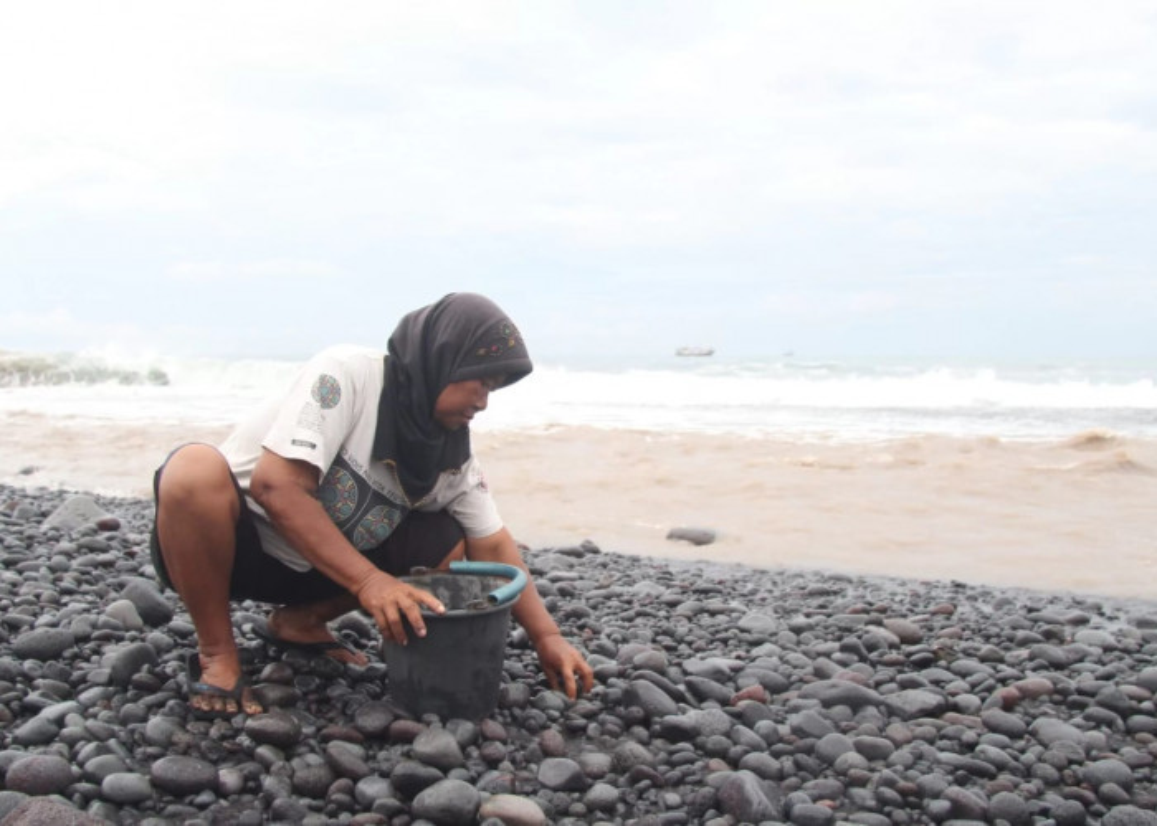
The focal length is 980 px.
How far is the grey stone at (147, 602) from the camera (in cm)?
358.6
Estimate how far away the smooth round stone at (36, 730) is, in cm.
255.3
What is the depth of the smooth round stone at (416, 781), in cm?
244.7
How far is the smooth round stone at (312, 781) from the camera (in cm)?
244.3
